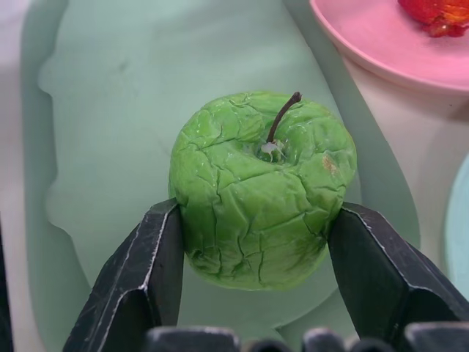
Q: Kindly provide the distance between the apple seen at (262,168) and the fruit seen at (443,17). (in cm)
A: ~16.7 cm.
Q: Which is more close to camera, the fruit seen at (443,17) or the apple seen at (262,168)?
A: The apple.
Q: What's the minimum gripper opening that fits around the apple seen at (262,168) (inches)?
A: ~2.1 in.
